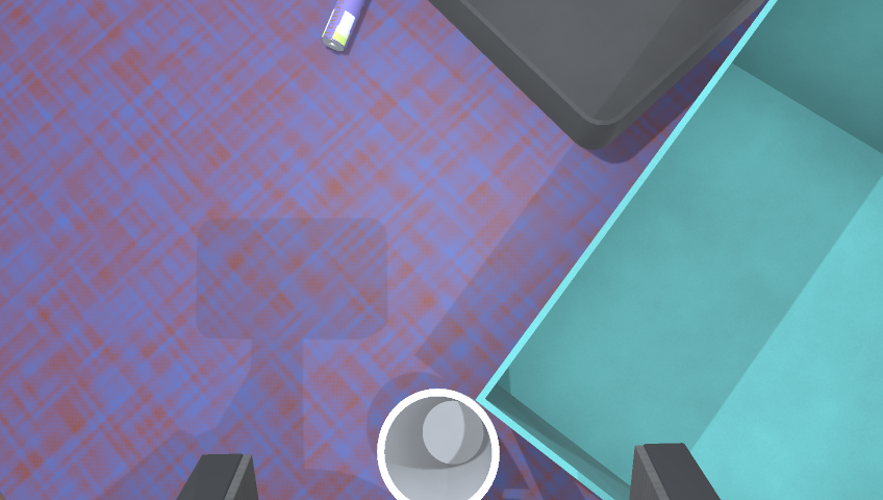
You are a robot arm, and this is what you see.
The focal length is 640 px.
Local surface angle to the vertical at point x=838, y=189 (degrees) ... 90
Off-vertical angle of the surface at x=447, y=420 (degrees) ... 90
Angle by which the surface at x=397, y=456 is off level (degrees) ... 86
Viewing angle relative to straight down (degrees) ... 12
